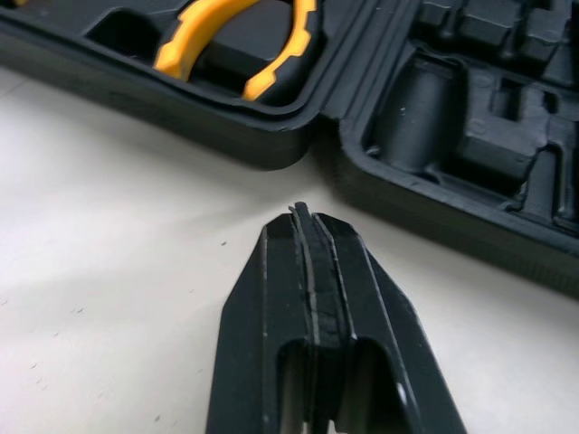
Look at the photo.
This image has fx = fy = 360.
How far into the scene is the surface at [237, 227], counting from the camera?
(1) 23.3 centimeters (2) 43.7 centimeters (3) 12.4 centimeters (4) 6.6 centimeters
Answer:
3
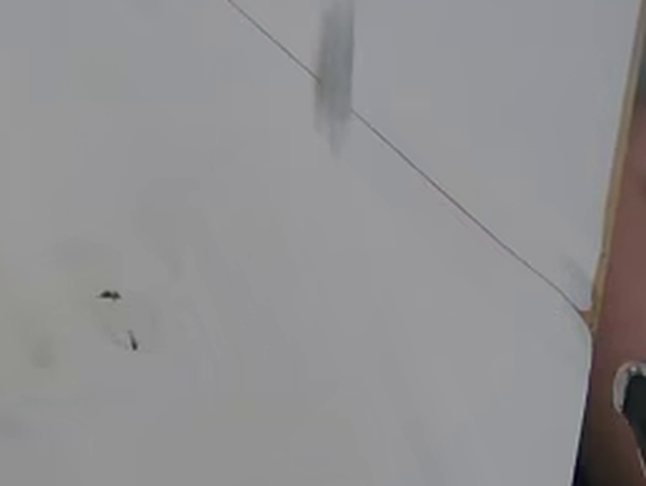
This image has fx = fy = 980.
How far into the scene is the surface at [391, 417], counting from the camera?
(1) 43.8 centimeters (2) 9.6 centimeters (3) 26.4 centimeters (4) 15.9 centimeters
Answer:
3
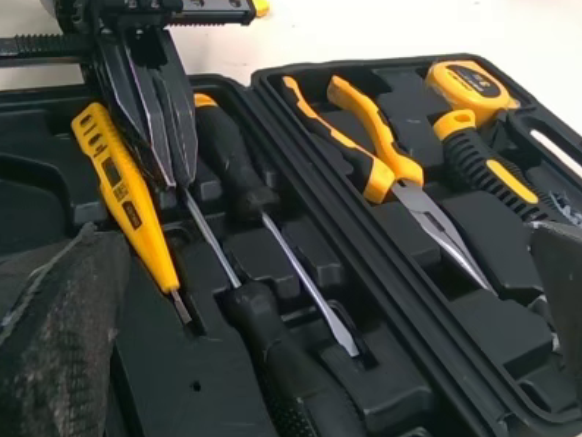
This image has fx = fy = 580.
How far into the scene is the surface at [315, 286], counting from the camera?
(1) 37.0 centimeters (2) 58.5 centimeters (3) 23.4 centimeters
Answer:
3
